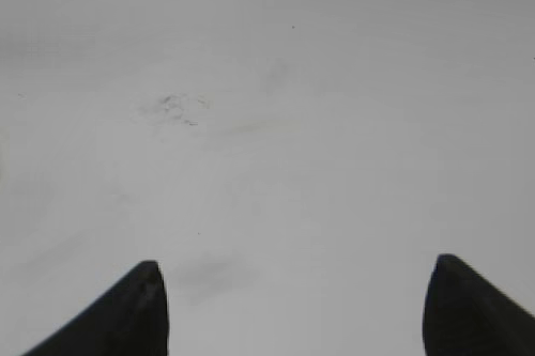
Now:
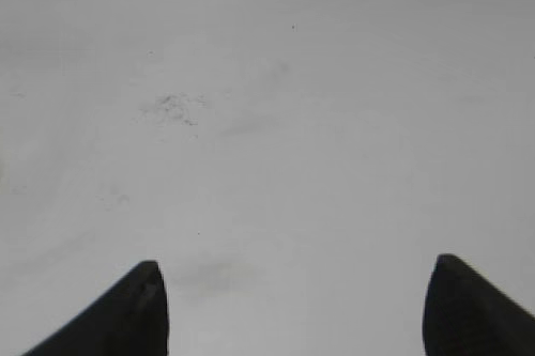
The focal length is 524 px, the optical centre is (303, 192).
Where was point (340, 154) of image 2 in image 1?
[340, 154]
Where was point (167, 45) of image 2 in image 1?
[167, 45]
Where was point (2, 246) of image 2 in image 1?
[2, 245]
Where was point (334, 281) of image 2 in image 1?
[333, 281]
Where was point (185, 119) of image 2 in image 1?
[185, 119]
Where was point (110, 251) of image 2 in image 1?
[110, 251]
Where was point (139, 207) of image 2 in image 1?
[139, 207]
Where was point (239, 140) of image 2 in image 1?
[238, 140]
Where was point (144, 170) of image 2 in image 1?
[144, 170]
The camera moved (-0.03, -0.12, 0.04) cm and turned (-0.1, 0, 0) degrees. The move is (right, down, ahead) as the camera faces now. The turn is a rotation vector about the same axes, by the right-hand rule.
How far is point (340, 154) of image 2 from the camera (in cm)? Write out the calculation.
Same point in image 1: (340, 154)
Lens distortion: small
Without the rotation = (340, 154) rotated by (0.1, 0, 0) degrees = (340, 153)
Parallax in y = 153 - 154 = -1 px, too small to triangulate
Estimated depth ~ 44.2 cm
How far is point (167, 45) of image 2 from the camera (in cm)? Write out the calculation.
Same point in image 1: (167, 45)
Lens distortion: small
Without the rotation = (167, 45) rotated by (0.1, 0, 0) degrees = (167, 44)
Parallax in y = 44 - 45 = -1 px, too small to triangulate
Estimated depth ~ 54.2 cm
